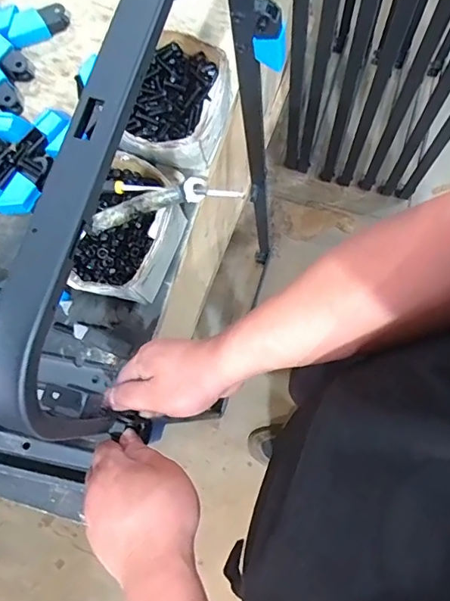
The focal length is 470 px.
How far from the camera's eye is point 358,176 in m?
1.408

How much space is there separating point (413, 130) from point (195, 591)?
1.356 m

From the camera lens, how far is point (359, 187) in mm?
1424

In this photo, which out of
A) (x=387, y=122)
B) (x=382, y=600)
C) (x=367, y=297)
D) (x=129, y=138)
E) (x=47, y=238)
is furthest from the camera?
(x=387, y=122)

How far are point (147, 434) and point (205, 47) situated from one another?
1.571 feet

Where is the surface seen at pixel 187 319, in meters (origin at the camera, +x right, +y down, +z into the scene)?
(-0.083, 0.042, 1.053)

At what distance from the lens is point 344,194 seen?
1.438 m

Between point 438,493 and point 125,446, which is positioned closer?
point 438,493

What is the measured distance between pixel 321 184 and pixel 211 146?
90.7 centimetres

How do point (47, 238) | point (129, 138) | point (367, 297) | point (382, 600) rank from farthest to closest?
1. point (129, 138)
2. point (367, 297)
3. point (47, 238)
4. point (382, 600)

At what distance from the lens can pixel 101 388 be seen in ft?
1.882

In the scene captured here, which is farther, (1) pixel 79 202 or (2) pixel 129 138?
(2) pixel 129 138

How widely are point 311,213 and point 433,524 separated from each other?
4.109 feet

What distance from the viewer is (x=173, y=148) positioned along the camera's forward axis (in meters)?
0.566

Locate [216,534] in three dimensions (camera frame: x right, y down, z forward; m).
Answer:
(-0.022, 0.620, 1.235)

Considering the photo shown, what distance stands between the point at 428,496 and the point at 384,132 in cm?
130.7

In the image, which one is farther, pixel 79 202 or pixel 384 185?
pixel 384 185

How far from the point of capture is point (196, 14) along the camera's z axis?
0.693 meters

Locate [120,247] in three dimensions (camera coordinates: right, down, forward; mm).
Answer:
(-127, -65, 569)

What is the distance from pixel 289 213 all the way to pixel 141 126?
0.880 m

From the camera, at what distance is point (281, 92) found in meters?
1.364

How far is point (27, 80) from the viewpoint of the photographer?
26.49 inches

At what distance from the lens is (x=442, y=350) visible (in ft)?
1.005
